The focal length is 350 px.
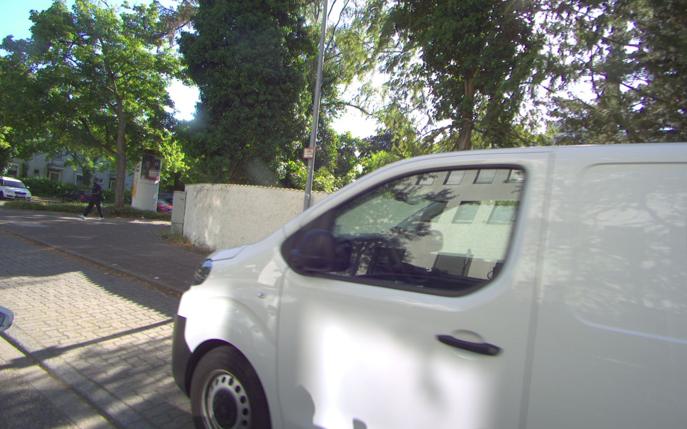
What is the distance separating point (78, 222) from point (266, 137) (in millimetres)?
7821

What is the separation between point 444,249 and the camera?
1.63 meters

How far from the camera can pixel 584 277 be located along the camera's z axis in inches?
48.7

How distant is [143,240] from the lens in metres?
10.1

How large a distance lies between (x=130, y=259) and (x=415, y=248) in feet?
24.3

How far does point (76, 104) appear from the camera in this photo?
1812cm

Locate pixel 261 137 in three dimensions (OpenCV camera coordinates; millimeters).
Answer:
(-2767, -2752, 11672)

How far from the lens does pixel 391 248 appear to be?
6.91 ft

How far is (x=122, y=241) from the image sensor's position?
9.32 meters

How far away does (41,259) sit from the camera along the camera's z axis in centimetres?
683

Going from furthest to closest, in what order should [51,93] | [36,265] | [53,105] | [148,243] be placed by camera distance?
1. [51,93]
2. [53,105]
3. [148,243]
4. [36,265]

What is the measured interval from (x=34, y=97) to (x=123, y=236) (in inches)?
377

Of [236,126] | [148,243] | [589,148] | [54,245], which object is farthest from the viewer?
[236,126]

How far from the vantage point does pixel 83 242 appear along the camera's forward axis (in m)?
8.76

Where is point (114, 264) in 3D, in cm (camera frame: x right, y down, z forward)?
(-437, 74, 669)

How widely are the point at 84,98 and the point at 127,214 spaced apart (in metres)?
7.18

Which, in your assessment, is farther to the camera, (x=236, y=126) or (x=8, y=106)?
(x=8, y=106)

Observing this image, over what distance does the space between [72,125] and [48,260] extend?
1278cm

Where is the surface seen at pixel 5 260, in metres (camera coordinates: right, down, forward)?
(-6.22, 0.64, 6.46)

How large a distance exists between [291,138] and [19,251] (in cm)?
770

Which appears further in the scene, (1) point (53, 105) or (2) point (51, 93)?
(2) point (51, 93)

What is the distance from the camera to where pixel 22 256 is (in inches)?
272

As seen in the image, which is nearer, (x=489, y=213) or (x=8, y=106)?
(x=489, y=213)
